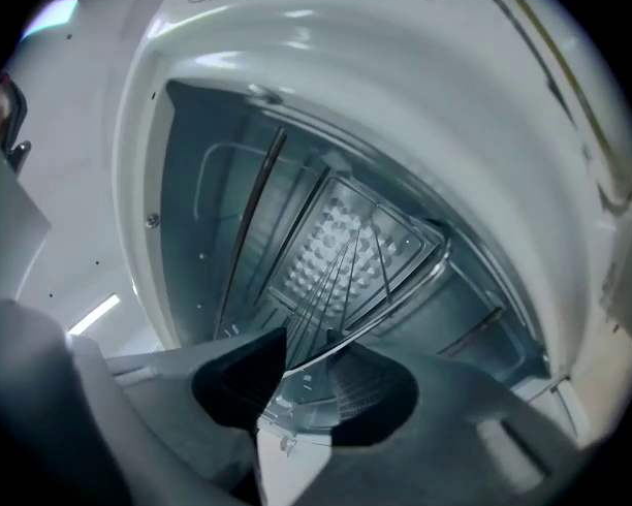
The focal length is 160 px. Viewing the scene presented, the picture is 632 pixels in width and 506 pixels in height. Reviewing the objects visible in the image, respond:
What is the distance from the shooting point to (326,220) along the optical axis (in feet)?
0.882

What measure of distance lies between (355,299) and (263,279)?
20.5cm

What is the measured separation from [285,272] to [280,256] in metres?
0.041

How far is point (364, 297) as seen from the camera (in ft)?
1.008

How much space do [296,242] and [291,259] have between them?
0.042m

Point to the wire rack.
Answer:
[369,256]

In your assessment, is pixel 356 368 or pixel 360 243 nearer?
pixel 356 368

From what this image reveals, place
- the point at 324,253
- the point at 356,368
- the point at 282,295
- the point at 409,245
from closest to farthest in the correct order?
the point at 356,368
the point at 409,245
the point at 324,253
the point at 282,295

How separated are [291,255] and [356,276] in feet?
0.443

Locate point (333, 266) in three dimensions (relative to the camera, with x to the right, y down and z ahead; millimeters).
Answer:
(33, 27, 302)

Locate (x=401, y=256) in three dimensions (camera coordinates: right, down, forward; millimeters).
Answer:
(148, 6, 254)

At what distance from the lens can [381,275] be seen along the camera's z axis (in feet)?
0.909

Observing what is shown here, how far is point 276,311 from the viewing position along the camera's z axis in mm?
347

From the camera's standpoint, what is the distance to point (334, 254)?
0.291 metres

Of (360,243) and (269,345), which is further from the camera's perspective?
(360,243)

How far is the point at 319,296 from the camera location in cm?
33.9

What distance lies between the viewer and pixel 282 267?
1.081 ft

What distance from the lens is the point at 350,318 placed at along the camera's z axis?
0.334m
